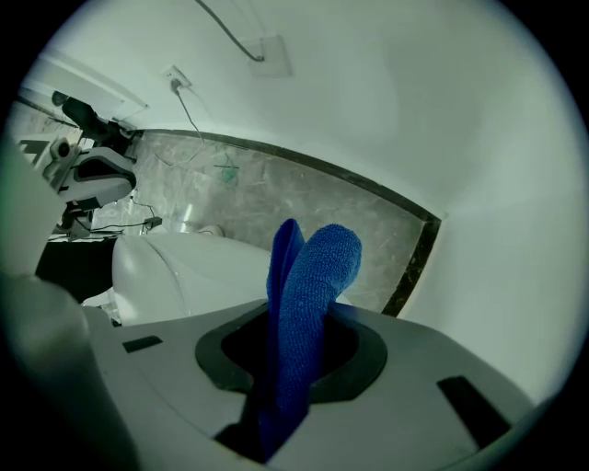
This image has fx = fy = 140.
farther one between the spot at pixel (282, 142) and the blue cloth at pixel (308, 303):
spot at pixel (282, 142)
farther from camera (the spot at pixel (234, 201) vs the spot at pixel (393, 221)):
spot at pixel (234, 201)
farther from lens, the spot at pixel (225, 191) or the spot at pixel (303, 143):
spot at pixel (225, 191)
range to the spot at pixel (321, 118) (inches):
10.2
the blue cloth at pixel (308, 303) / the spot at pixel (321, 118) distance (inches):
14.0
